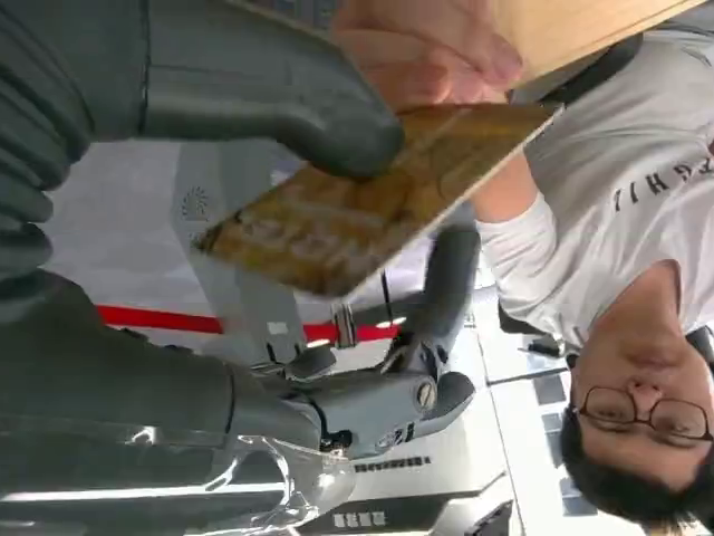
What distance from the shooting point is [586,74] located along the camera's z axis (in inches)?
27.67

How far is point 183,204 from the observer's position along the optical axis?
1303mm

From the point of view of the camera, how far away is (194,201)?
128.6 centimetres

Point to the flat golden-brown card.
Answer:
(370, 206)

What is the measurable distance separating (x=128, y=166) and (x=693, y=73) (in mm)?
1962

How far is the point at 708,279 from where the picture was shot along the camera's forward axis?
2.251 feet

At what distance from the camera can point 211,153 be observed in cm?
127.9

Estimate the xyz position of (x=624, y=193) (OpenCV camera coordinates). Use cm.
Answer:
(38.6, -10.7, 68.0)

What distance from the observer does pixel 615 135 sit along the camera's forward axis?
705 millimetres

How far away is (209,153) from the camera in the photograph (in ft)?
4.203

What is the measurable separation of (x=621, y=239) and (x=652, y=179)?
0.332ft

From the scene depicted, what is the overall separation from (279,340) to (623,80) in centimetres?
92.0

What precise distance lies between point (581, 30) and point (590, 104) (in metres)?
0.271

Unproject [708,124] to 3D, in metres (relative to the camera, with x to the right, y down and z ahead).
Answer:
(0.561, -0.229, 0.742)

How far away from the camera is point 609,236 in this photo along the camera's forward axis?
679 millimetres
